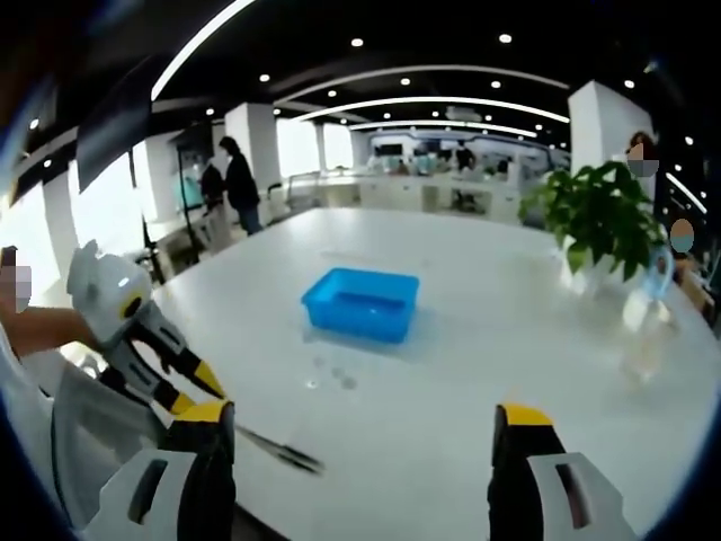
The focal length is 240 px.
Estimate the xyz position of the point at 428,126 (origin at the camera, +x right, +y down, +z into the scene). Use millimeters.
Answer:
(1296, -3214, 3913)

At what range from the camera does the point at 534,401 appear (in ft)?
0.756

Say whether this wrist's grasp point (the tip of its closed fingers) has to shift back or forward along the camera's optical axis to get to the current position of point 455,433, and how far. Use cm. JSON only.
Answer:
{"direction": "forward", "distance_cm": 9.4}

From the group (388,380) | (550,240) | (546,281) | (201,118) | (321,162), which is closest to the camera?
(388,380)

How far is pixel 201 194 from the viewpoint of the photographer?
148.9cm

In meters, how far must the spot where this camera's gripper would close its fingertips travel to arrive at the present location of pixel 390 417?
0.158

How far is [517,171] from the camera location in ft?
7.161

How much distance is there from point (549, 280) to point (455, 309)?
337 millimetres

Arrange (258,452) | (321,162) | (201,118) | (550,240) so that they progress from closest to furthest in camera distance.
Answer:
(258,452)
(550,240)
(201,118)
(321,162)

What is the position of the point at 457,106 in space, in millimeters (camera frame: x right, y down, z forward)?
(1739, -3333, 3239)

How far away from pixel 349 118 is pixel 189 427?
5.453m

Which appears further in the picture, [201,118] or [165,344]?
[201,118]

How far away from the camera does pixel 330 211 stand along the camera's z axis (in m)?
1.193

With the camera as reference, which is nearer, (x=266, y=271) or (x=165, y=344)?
(x=165, y=344)

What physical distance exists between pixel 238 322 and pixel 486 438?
1.495 feet

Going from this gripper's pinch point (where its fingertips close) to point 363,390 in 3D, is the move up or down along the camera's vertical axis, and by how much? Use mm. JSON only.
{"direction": "down", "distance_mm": 76}

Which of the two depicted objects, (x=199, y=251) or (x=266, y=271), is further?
(x=199, y=251)

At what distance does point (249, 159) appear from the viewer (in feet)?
9.478

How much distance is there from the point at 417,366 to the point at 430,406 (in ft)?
0.223

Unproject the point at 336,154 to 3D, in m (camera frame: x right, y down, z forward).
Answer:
(-0.610, -2.765, 4.482)

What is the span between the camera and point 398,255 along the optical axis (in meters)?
0.650

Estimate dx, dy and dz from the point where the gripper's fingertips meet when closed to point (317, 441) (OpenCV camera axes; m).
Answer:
(-0.058, 0.116, 0.097)

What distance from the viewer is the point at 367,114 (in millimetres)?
4093

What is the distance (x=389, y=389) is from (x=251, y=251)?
68.5cm

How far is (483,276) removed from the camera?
527mm

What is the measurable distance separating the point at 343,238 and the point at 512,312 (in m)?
0.582

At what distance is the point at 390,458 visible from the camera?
7.98 inches
